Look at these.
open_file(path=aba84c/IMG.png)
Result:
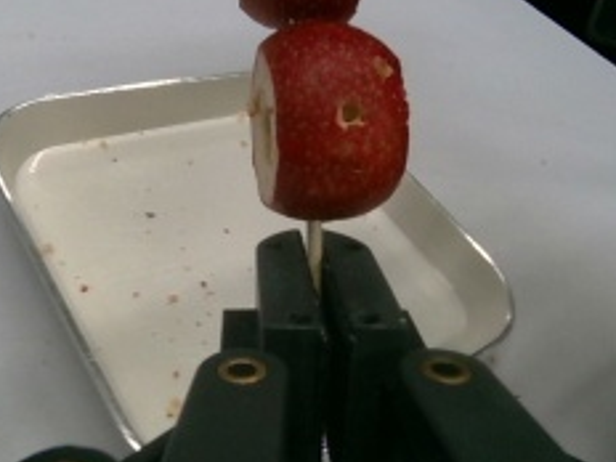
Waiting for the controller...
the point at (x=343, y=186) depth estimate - 8 cm.
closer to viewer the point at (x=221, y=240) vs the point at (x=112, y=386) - The point at (x=112, y=386).
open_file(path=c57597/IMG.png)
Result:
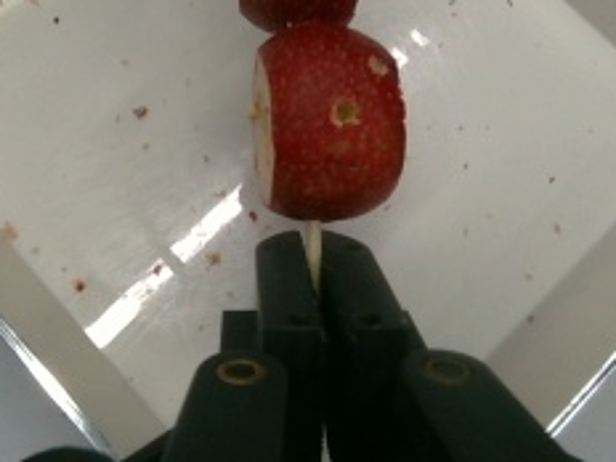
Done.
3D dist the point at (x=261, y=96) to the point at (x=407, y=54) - 6 cm.
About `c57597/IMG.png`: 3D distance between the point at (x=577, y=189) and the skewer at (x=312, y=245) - 7 cm.
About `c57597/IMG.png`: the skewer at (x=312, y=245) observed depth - 10 cm.
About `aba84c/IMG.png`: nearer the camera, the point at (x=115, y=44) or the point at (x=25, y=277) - The point at (x=25, y=277).
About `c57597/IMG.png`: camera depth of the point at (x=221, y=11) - 13 cm.
